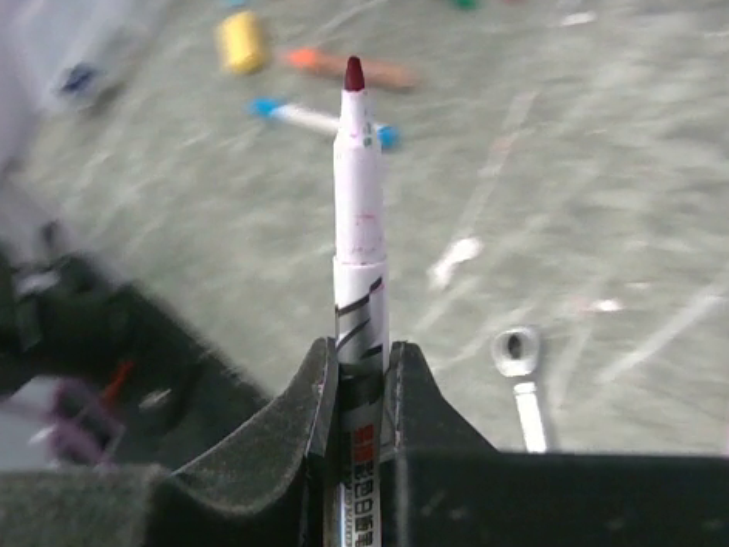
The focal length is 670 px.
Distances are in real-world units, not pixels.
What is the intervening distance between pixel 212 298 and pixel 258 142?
4.29 inches

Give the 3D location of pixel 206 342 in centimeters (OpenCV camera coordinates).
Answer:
(-10.4, 4.5, 45.0)

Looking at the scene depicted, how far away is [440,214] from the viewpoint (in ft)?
1.15

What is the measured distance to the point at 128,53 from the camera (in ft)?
1.87

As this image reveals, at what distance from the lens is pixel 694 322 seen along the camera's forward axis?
26.4 centimetres

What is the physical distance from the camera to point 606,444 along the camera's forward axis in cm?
27.7

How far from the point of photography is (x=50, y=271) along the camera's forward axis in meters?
0.57

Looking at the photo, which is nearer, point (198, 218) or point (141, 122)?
point (198, 218)

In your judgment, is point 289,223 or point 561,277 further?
point 289,223

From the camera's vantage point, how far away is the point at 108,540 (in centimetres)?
3.2

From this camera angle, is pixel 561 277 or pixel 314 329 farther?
pixel 314 329

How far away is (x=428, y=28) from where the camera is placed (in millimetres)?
379

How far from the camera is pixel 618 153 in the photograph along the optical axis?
29.6 centimetres

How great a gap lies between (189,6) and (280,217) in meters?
0.22

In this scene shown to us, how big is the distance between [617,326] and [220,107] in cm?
32.8

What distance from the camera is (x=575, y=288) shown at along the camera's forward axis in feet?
0.98

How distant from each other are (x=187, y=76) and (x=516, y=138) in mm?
297

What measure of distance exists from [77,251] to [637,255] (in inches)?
18.12

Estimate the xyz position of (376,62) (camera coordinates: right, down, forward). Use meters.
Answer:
(0.007, -0.126, 0.400)

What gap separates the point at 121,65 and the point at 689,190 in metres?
0.47

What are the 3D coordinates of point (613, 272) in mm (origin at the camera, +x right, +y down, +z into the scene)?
(109, 0, 288)

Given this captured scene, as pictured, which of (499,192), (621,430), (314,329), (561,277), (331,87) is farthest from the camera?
(331,87)

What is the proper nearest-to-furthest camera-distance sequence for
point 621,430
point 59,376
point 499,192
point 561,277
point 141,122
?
point 621,430, point 561,277, point 499,192, point 59,376, point 141,122
